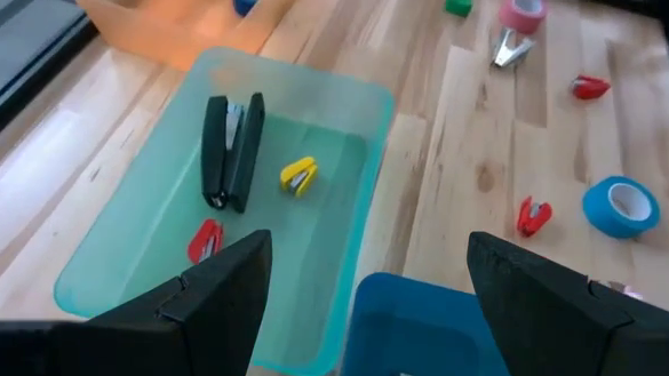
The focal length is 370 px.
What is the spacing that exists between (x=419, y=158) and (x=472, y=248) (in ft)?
0.99

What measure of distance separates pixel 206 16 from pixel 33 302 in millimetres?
368

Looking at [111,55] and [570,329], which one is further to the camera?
[111,55]

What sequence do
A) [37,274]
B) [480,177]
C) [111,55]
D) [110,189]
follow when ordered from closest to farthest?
[37,274] < [110,189] < [480,177] < [111,55]

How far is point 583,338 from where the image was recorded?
6.4 cm

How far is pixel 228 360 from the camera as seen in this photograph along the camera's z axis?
0.07 metres

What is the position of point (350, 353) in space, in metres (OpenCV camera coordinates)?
(0.013, 0.132, 0.294)

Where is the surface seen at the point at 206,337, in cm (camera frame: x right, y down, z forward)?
(-2.3, 2.6, 6.5)

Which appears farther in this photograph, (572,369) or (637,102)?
(637,102)

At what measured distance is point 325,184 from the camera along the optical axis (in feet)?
1.22

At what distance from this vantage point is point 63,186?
0.34m

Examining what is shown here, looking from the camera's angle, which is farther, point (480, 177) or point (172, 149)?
point (480, 177)

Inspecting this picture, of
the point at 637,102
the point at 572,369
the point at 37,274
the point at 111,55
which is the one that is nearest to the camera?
the point at 572,369

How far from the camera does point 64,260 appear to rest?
0.31 metres

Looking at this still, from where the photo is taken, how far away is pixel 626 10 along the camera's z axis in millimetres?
598

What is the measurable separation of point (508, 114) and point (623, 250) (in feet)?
0.62

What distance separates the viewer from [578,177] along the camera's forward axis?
0.41m

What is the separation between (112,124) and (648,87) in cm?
67.8

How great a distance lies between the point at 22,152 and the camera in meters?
0.36

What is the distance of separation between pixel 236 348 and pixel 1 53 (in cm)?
209.9

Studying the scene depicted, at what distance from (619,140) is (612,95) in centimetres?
7.9

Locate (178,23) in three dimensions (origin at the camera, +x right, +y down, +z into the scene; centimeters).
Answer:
(-19.4, -20.5, 46.2)

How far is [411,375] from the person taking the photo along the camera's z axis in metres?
0.29
